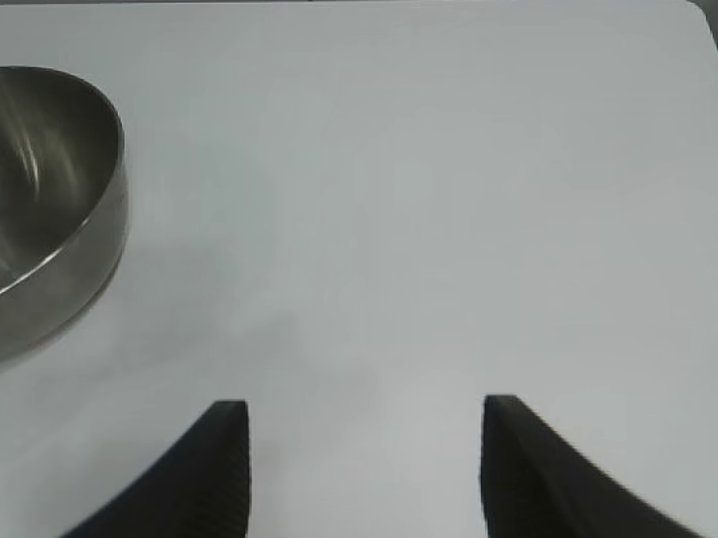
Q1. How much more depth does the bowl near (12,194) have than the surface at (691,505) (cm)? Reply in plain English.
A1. The gap is 12.9 cm.

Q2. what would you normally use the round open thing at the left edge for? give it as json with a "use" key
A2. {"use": "holding food or other items"}

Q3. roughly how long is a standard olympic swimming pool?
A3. 50 metres

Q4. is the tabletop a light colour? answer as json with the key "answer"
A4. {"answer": "yes"}

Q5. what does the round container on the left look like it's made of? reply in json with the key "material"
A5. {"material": "metal"}

